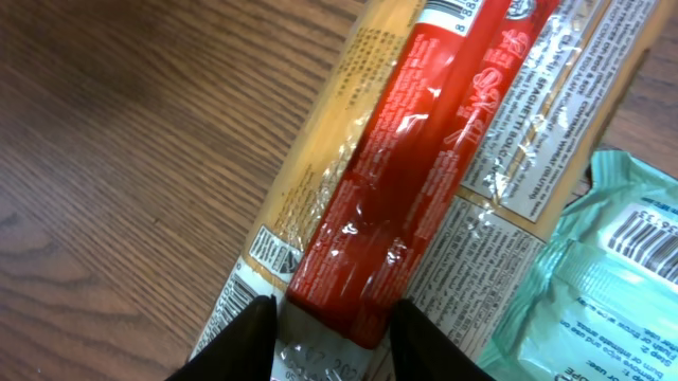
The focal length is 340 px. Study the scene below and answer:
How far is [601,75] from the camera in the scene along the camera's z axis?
0.088 meters

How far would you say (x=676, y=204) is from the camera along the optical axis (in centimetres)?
9.0

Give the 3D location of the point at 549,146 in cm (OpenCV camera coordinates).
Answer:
(5.6, -1.1, 9.0)

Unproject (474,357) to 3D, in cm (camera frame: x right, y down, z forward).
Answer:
(3.9, 4.8, 9.6)

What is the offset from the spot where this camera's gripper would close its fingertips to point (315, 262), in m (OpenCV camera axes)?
(-0.006, -0.014, 0.000)

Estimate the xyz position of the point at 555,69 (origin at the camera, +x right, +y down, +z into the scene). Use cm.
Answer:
(5.7, -3.1, 8.9)

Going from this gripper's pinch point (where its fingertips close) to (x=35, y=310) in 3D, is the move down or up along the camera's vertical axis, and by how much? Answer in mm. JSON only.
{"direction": "down", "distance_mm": 27}

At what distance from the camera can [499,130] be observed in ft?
0.302

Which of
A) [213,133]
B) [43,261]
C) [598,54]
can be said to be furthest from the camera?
[43,261]

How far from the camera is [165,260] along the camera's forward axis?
15.4cm

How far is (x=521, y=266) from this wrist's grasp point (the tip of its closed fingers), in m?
0.054

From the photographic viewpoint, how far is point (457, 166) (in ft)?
0.288

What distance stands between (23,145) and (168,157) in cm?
9.4

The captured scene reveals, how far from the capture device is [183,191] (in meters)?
0.154

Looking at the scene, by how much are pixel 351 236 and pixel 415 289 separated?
0.079 ft

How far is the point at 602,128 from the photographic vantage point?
0.307 ft

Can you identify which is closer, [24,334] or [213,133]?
[213,133]

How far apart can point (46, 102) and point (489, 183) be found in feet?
0.715

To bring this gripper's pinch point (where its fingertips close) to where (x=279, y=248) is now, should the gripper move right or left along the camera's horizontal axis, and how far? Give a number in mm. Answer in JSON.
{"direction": "left", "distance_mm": 18}

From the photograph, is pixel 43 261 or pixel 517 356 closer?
pixel 517 356

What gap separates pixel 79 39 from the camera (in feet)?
0.579

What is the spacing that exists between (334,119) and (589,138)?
0.071 m

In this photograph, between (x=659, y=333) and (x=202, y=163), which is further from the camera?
(x=202, y=163)

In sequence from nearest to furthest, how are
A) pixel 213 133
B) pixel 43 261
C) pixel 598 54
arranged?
pixel 598 54, pixel 213 133, pixel 43 261

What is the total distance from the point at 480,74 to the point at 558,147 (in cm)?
2.9

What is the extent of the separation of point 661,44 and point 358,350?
136mm

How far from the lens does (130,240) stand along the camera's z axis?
0.524 feet
